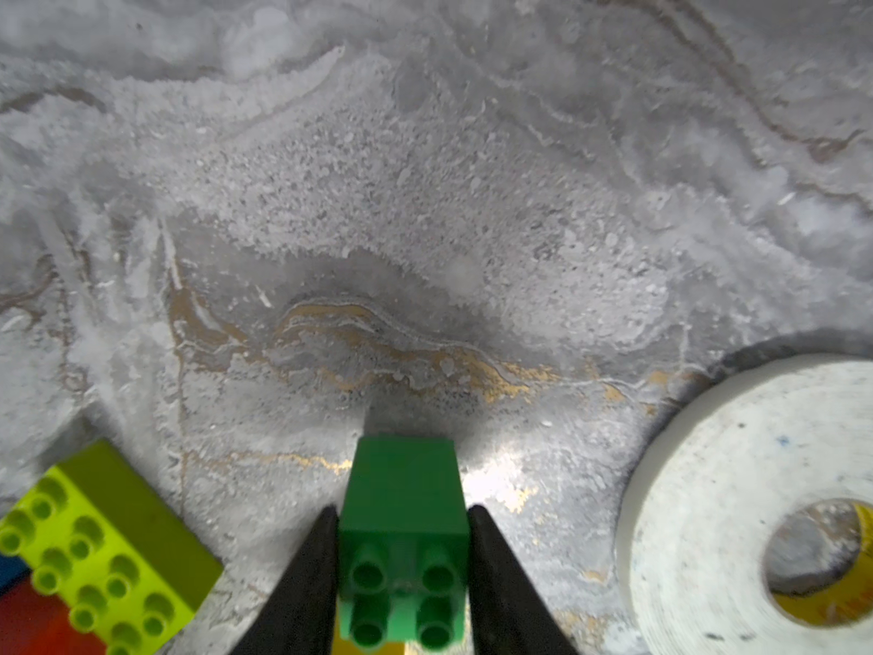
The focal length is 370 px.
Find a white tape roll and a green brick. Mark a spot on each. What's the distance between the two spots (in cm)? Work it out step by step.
White tape roll: pixel (813, 428), depth ~ 11.0 cm
Green brick: pixel (107, 549), depth ~ 11.8 cm
Offset across the image ~ 22.2 cm
Depth offset = 11.8 - 11.0 = 0.8 cm
Total distance = sqrt(offset across the image**2 + depth offset**2) = sqrt(22.2**2 + 0.8**2) = 22.2 cm
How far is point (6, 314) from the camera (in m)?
0.13
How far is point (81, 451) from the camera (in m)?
0.12
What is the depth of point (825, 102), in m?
0.11
